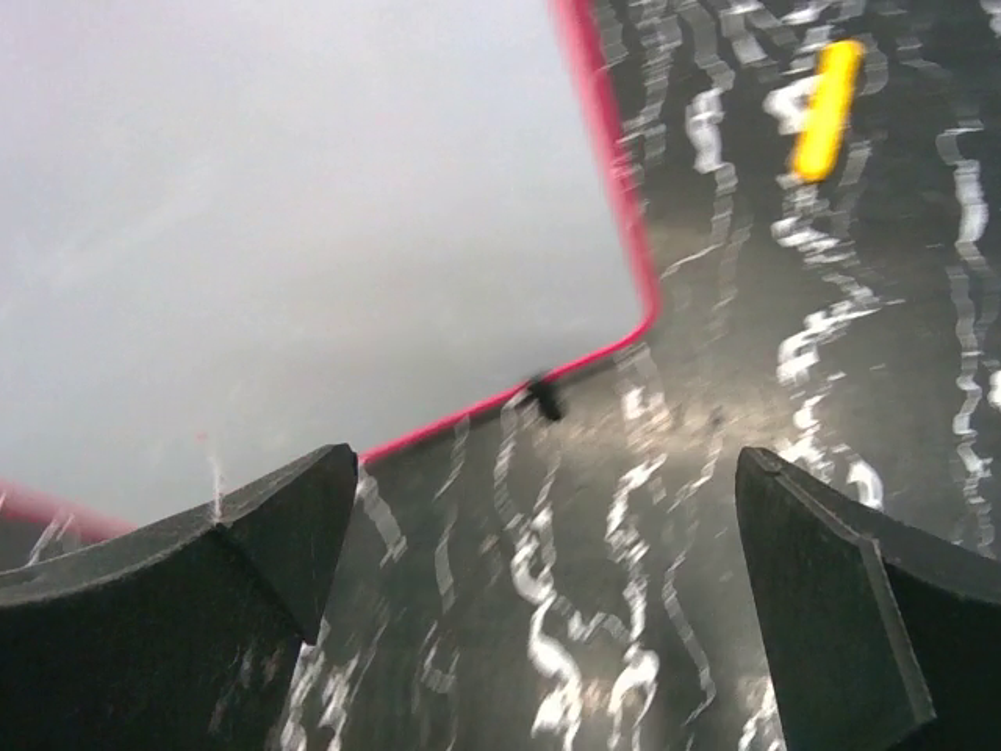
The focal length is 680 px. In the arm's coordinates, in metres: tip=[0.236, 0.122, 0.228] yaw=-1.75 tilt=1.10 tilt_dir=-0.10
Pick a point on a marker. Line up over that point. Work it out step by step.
Marker: pixel (840, 58)
Going straight down, the gripper lands at: (618, 504)
Gap right in the picture ≈ 0.131 m
Gap up in the picture ≈ 0.245 m
Picture right, in the arm's axes = (cos(yaw), sin(yaw)) = (cos(-1.75), sin(-1.75)) = (-0.178, -0.984)
Picture up, in the arm's axes = (-sin(yaw), cos(yaw)) = (0.984, -0.178)
Move = gap right × picture right + gap up × picture up = 0.131 × (-0.178, -0.984) + 0.245 × (0.984, -0.178) = (0.218, -0.173) m
Goal = tip + move = (0.236, 0.122) + (0.218, -0.173) = (0.454, -0.051) m
Length of the move = √(0.218² + (-0.173)²) = 0.278 m
Lined up already (within 0.02 m)? 0.278 ≥ 0.02, so no
